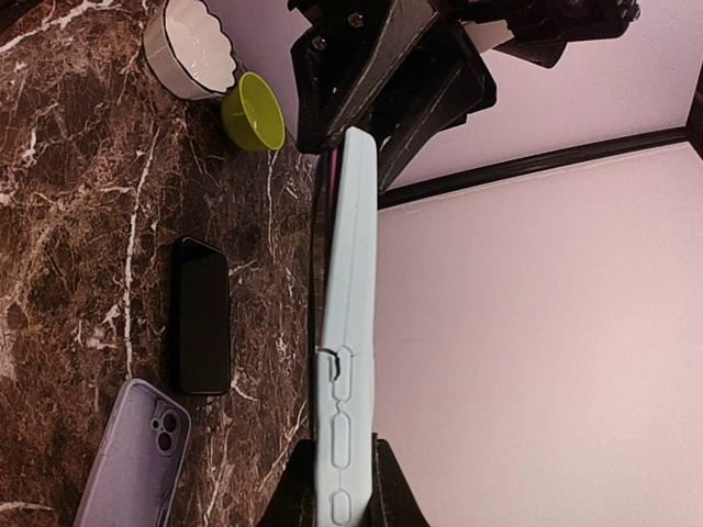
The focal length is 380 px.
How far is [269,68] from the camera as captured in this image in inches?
23.75

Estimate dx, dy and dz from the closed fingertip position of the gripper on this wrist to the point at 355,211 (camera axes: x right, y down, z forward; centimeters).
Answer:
(0.3, -6.6, 0.5)

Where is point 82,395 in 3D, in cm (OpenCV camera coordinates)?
(-18.0, 9.2, 20.8)

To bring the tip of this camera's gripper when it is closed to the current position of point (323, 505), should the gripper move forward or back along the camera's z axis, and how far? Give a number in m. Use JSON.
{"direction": "back", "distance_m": 0.030}

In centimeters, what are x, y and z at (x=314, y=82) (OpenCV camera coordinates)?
(-1.0, -7.0, 13.4)

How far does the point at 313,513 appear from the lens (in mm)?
62

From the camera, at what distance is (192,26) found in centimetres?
37.7

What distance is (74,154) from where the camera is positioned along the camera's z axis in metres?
0.236

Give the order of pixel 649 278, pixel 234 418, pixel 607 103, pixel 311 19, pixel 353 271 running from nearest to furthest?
pixel 353 271
pixel 311 19
pixel 234 418
pixel 649 278
pixel 607 103

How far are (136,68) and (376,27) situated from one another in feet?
1.049

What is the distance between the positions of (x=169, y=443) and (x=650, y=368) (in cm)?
73.6

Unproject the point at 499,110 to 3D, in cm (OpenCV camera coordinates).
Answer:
(32.6, -31.6, 68.6)

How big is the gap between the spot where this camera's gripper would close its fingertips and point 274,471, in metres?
0.367

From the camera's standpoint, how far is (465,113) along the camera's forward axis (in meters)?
0.153

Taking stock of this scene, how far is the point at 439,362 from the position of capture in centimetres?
67.1

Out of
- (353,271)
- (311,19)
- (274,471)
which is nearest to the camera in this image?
(353,271)

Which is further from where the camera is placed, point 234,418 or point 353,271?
point 234,418

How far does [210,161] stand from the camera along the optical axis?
41.6 cm

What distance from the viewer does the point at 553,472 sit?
0.493 m

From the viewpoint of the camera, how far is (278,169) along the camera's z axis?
0.590m

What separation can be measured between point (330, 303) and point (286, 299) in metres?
0.453

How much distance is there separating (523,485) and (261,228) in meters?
0.587

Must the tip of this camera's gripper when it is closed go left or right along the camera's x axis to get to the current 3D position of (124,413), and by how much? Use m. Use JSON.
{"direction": "left", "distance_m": 0.161}

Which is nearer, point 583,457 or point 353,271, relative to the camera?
point 353,271

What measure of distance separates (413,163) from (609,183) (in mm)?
469

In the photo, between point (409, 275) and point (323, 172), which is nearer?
point (323, 172)

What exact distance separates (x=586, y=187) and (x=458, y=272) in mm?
371
